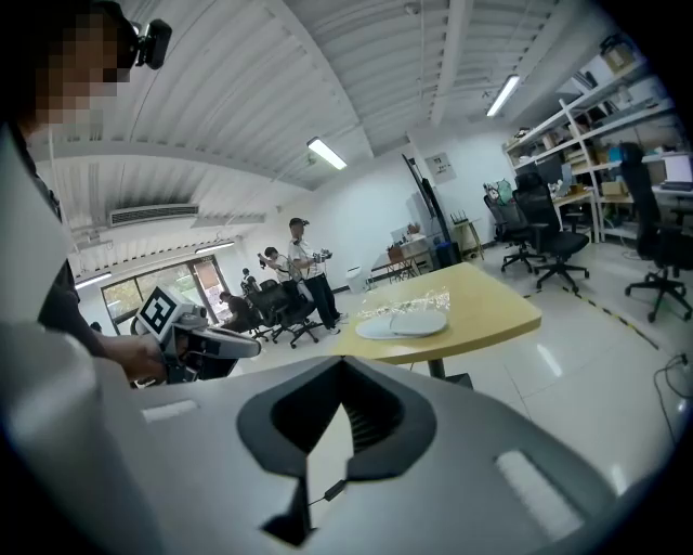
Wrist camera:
Quick one: depth of the point at 479,190, in metres? Answer: Roughly 2.50 m.
So how far away from us is the point at 376,198 in this picture, in metres? Answer: It's 3.29 m away.
What's the camera depth reading for the point at 269,172, in metres? Answer: I'd say 2.38 m.
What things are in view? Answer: There are people, a yellow table with flat white items on it, black office chairs, shelves, ceiling lights and a gripper.
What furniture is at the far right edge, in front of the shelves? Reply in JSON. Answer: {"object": "black office chair"}
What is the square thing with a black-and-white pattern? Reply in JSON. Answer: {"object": "fiducial marker"}
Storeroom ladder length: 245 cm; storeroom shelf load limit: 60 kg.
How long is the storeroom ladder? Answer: The storeroom ladder is 245 cm long.
Say the depth of the point seen at 404,323. [metres] Answer: Roughly 0.49 m from the viewpoint.
